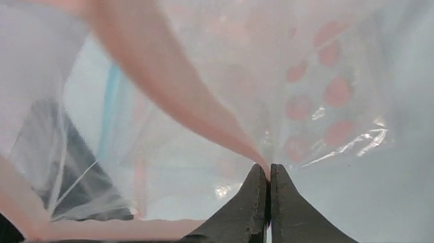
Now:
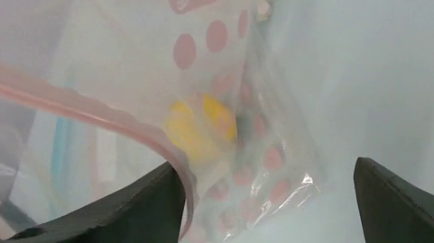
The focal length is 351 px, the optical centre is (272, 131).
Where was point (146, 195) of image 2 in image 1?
on the gripper
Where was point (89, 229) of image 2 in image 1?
on the gripper
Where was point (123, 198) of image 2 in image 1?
on the gripper
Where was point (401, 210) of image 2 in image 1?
on the gripper
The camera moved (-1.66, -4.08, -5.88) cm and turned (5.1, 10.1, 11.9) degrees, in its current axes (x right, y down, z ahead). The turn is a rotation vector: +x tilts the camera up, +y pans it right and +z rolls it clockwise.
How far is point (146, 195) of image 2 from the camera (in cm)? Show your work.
Match in image 1: it moves with the camera, so can't triangulate
Estimated depth ~ 10.1 cm
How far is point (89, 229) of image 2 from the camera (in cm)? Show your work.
Match in image 1: it moves with the camera, so can't triangulate
Estimated depth ~ 7.5 cm
